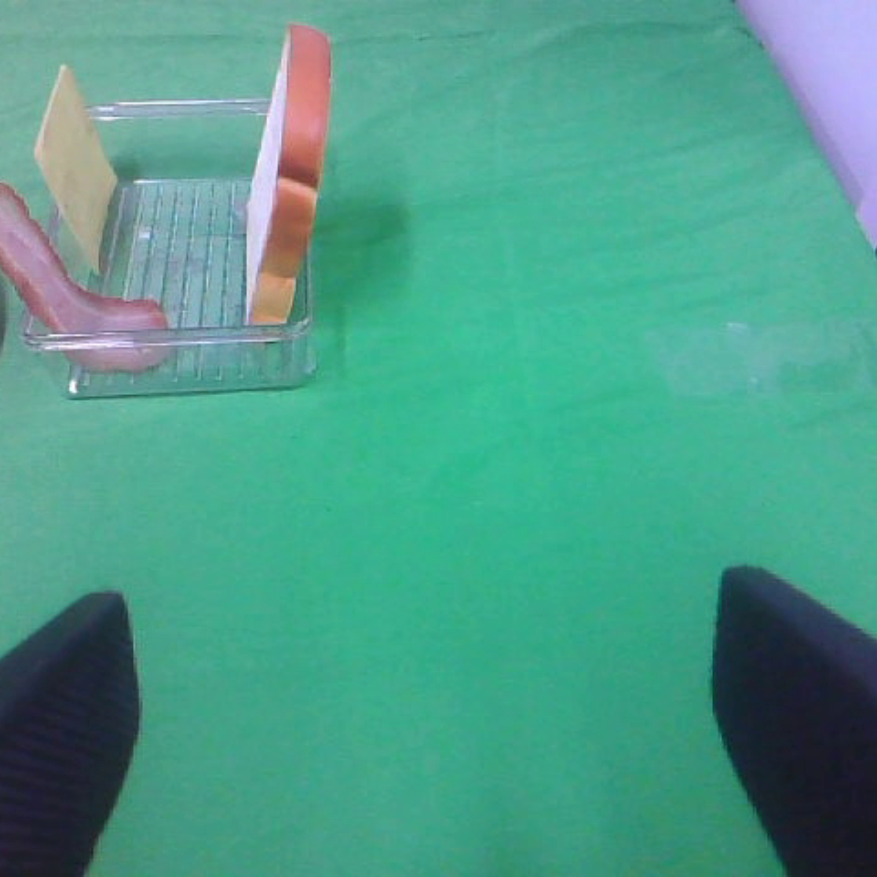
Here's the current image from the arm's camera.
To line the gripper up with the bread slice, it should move 0.05 m left and 0.02 m up.
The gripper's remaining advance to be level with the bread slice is 0.31 m.
